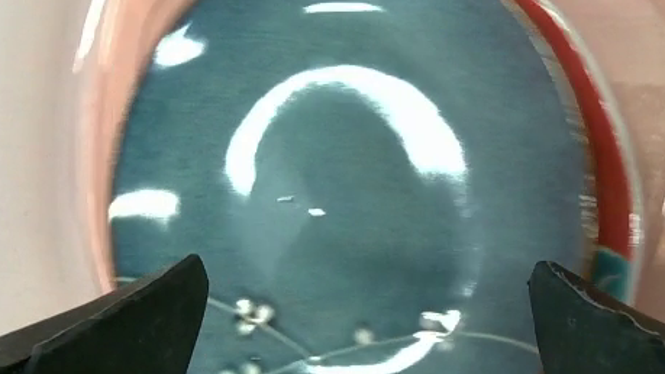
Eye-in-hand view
- measured fingertip distance to the red floral plate at (596, 145) (centimeters): 8
